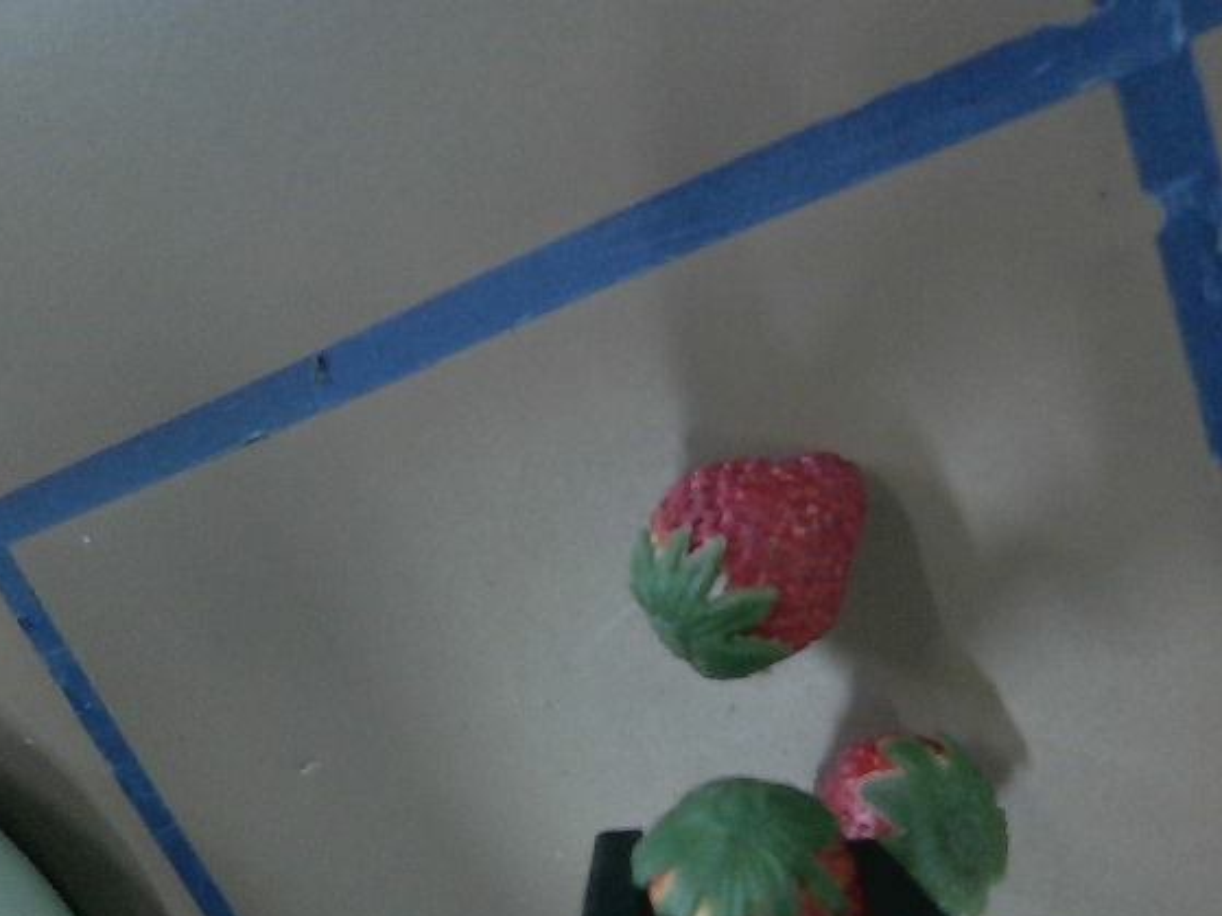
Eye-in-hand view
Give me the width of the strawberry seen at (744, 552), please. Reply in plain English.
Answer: Probably around 3.4 centimetres.
